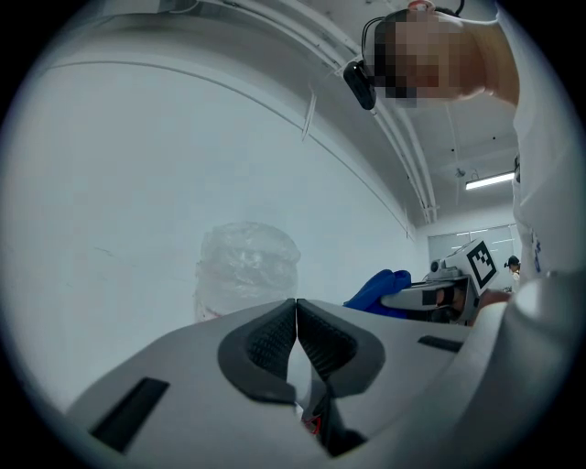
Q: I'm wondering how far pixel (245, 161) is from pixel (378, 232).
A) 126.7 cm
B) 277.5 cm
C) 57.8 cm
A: A
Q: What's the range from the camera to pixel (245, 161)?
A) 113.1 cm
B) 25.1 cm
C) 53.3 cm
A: C
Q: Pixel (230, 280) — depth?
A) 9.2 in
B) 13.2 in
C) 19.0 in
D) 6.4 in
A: A
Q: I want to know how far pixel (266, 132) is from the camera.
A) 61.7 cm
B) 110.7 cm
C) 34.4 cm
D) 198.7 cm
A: A
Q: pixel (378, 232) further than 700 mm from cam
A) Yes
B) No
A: A
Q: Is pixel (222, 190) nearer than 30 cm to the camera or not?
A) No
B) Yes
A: A
